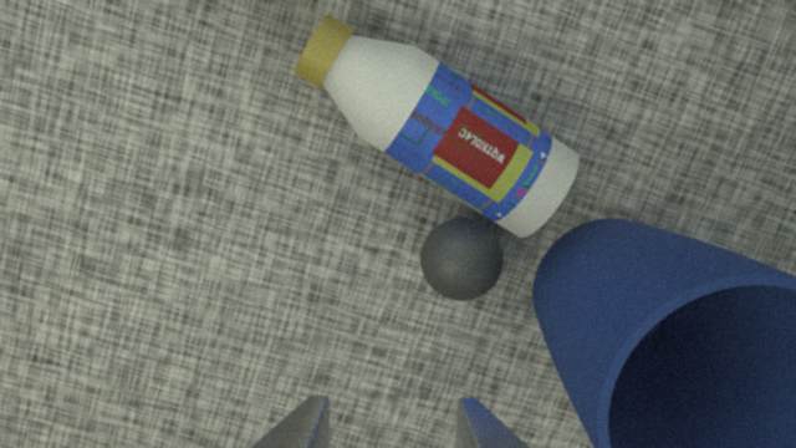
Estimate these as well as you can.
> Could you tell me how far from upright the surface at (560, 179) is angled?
68°
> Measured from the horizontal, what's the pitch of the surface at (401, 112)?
9°
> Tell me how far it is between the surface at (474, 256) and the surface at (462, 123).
6 centimeters
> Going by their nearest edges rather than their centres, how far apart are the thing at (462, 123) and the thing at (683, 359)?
2 centimeters
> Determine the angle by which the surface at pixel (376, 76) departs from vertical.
65°
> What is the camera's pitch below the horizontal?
77°
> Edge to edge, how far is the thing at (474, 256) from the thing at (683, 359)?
2 centimeters
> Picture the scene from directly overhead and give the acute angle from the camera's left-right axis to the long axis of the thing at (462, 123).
32°
